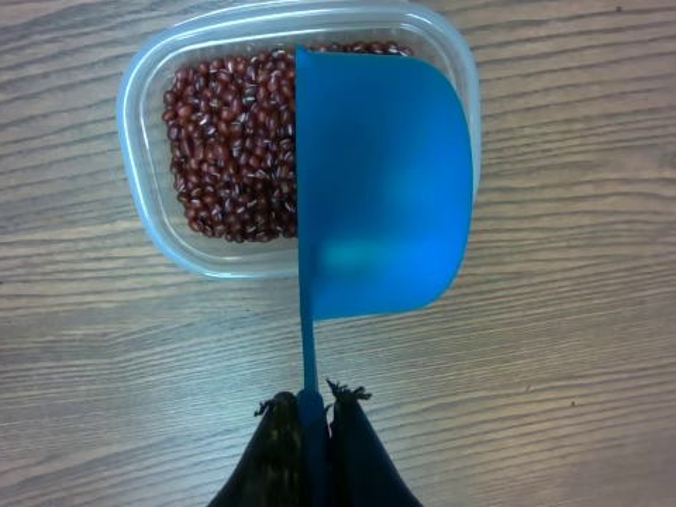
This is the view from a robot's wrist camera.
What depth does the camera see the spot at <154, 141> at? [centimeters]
20.9 centimeters from the camera.
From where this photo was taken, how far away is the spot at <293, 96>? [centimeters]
The camera is 21.9 centimeters from the spot at <293, 96>.
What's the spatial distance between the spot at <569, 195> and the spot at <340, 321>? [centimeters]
The distance is about 17.5 centimeters.
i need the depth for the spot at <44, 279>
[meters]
Maybe 0.281 meters.
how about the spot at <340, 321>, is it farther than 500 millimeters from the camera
no
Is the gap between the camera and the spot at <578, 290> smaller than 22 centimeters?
no
